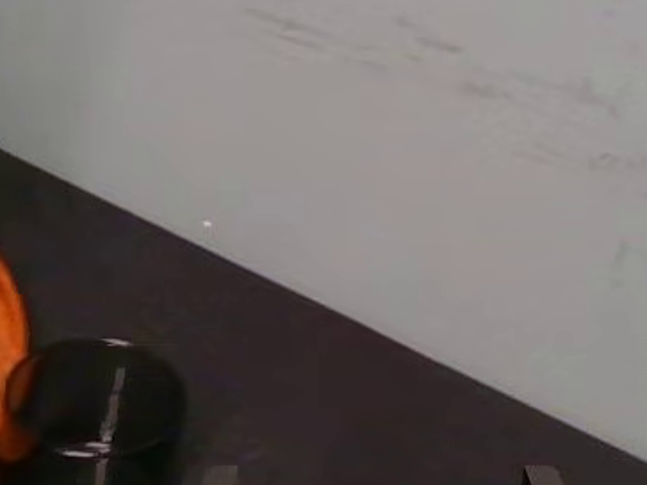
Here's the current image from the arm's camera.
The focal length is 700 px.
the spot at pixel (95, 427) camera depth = 0.307 m
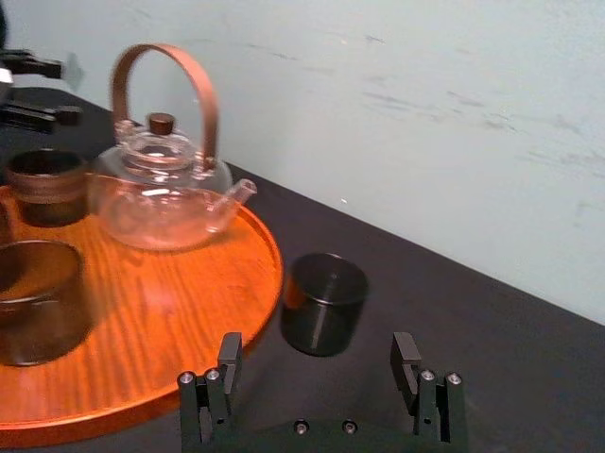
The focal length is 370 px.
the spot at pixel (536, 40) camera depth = 0.358 m
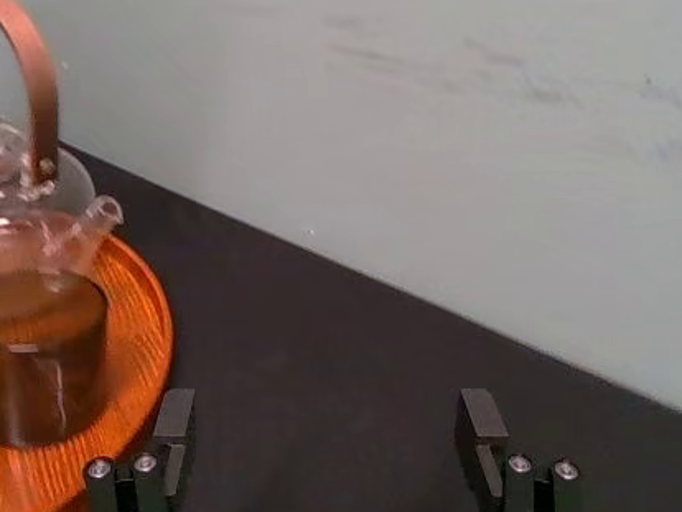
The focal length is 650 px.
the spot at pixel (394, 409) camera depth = 0.388 m
